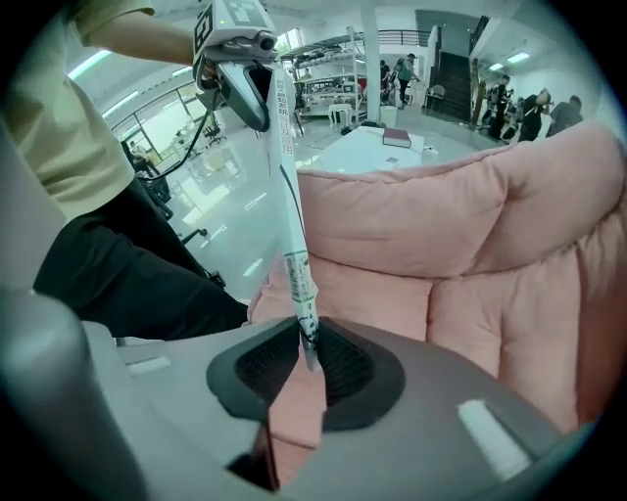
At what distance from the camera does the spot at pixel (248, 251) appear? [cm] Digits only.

107.2

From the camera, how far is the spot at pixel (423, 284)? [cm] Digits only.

25.6

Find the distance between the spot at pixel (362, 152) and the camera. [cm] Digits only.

66.2

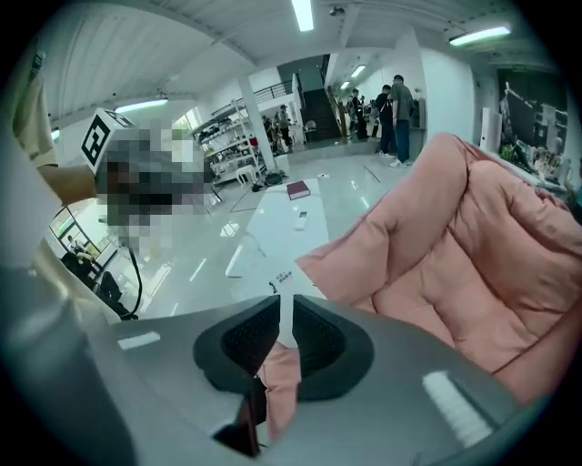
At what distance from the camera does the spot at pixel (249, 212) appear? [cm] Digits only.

206.0

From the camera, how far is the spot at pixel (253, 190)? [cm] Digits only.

266.4

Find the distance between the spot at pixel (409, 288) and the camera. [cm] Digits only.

27.5

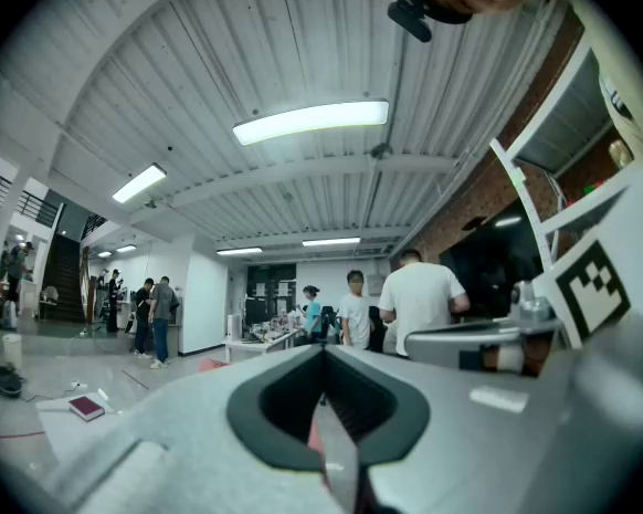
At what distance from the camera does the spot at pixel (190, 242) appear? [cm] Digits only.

321.6

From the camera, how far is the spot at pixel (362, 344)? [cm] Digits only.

159.7

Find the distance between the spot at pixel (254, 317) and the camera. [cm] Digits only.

215.9

